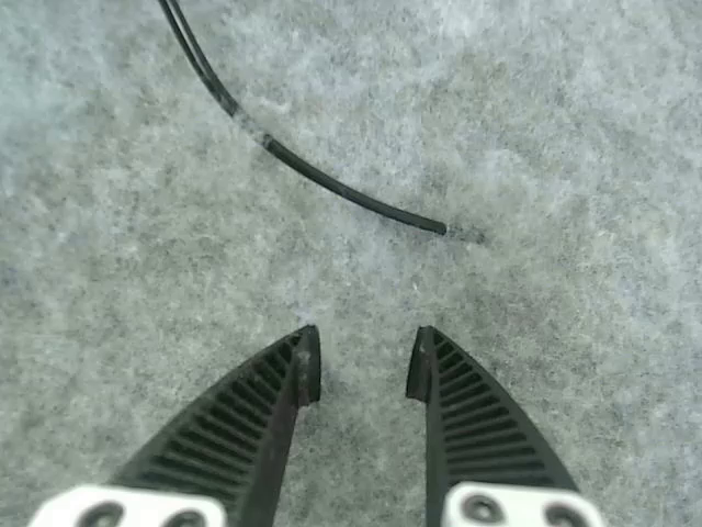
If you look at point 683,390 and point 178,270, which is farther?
point 683,390

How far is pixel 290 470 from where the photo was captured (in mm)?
125

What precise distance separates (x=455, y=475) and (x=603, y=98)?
13.3 centimetres

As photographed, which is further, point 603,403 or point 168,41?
point 603,403

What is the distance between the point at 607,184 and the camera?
15.9cm

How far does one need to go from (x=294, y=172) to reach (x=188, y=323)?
0.151ft

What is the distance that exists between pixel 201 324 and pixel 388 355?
4.9cm

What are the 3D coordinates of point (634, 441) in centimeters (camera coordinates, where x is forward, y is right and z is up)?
(15.8, 8.6, -5.7)

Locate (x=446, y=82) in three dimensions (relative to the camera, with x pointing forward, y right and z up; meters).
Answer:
(0.143, 0.024, 0.052)

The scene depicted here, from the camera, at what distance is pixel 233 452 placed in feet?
0.28

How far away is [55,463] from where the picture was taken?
0.11 m

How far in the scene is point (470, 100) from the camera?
14.6 centimetres

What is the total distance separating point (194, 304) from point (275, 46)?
69 millimetres

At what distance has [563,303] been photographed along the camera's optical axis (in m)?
0.15

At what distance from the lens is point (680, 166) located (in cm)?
16.9

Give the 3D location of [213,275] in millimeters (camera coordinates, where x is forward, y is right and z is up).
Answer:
(122, -37, -3)

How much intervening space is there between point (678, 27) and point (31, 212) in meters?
0.21

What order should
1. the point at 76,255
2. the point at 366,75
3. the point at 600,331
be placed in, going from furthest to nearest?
1. the point at 600,331
2. the point at 366,75
3. the point at 76,255

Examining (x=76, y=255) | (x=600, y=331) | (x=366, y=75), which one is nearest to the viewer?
(x=76, y=255)

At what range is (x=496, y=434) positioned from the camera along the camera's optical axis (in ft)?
0.30

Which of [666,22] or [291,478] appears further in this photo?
[666,22]

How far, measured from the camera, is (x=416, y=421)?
0.444 ft

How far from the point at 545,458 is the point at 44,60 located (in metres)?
0.13
